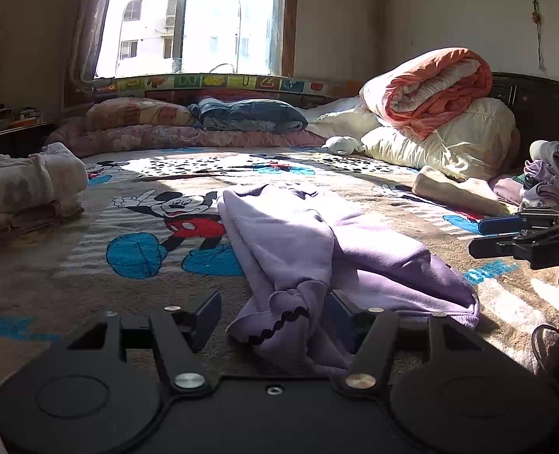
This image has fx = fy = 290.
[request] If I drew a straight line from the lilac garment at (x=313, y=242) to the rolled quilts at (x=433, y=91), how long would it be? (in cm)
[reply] 104.6 centimetres.
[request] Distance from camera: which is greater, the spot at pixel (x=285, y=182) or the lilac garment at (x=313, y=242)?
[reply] The spot at pixel (x=285, y=182).
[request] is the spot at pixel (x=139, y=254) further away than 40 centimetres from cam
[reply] No.
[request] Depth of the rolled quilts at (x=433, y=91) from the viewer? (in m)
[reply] 0.960 metres.
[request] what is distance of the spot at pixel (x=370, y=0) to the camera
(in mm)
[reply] 1689 millimetres.
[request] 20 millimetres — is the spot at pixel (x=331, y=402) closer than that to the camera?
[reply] No.
